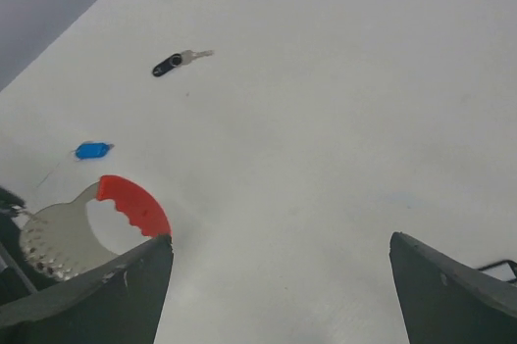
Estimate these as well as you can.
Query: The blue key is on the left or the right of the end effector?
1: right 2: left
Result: 2
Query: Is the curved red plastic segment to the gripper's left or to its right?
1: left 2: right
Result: 1
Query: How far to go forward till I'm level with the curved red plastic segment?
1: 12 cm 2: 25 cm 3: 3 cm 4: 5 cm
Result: 1
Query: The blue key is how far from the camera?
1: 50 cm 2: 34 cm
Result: 1
